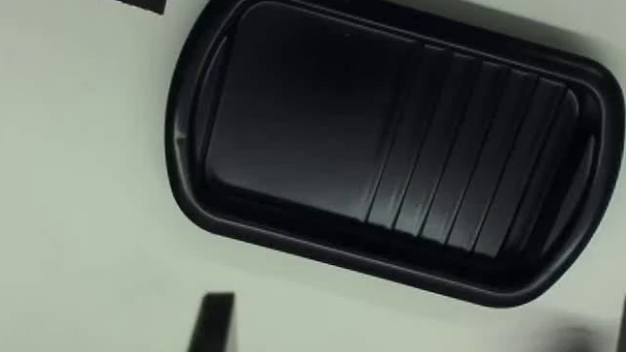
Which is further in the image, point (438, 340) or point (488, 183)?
point (438, 340)

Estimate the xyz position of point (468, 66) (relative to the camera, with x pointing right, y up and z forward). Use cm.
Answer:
(8.8, 6.2, 41.5)

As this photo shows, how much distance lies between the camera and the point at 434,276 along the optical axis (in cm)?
43.4

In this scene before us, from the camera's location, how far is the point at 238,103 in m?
0.422

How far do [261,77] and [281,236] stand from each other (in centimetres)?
9.5

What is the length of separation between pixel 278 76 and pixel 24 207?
7.29 inches

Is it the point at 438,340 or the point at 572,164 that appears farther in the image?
the point at 438,340

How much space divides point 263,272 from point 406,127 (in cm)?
13.1

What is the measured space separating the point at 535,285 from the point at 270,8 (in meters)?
0.229

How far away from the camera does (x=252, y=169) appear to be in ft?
1.419

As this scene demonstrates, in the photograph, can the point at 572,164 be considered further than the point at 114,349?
No

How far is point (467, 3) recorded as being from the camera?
1.361ft

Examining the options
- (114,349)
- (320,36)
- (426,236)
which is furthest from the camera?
(114,349)

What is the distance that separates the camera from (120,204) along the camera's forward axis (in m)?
0.449

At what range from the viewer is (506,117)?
0.422 m

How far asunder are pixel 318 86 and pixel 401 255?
115 millimetres

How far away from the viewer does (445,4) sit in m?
0.415

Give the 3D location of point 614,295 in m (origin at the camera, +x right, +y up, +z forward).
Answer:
(0.194, -0.078, 0.461)

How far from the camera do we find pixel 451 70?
1.364 ft

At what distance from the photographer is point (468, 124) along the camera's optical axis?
424 millimetres

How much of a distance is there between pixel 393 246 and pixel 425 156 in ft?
0.194

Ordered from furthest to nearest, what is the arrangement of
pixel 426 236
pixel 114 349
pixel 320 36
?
1. pixel 114 349
2. pixel 426 236
3. pixel 320 36

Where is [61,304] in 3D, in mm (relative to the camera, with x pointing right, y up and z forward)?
(-170, -87, 468)
